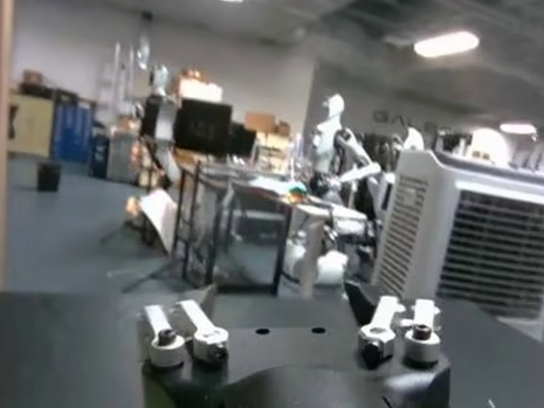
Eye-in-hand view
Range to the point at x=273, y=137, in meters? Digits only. 7.40
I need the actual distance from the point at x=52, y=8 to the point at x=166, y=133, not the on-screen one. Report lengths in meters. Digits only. 5.38
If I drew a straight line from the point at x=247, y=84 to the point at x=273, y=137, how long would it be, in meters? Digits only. 1.10
